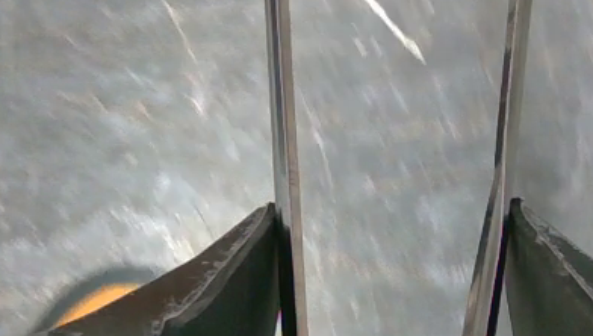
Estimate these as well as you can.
[INFO] real distance point column 170, row 259 to point column 153, row 321 (m): 0.215
[INFO] lens-to-point column 377, row 53 distance (m): 0.285
[INFO] lens-to-point column 156, row 106 distance (m): 0.309
